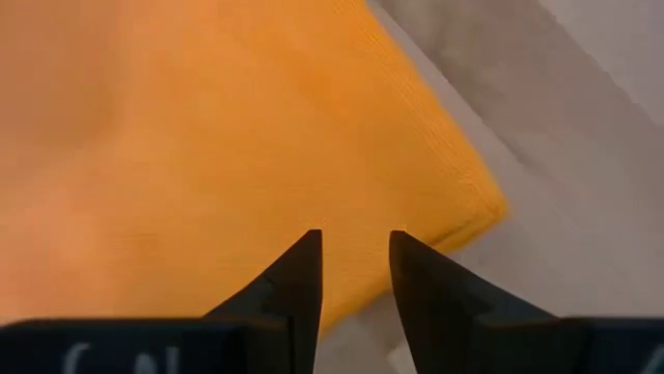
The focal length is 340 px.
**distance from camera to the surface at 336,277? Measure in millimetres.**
approx. 137 mm

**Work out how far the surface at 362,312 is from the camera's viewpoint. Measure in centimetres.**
approx. 14.4 cm

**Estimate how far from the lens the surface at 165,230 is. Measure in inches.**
approx. 5.9 in

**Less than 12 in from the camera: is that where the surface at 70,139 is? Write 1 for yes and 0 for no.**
1

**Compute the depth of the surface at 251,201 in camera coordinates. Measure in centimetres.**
approx. 14.5 cm

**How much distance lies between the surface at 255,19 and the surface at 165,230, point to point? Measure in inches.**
approx. 3.9 in

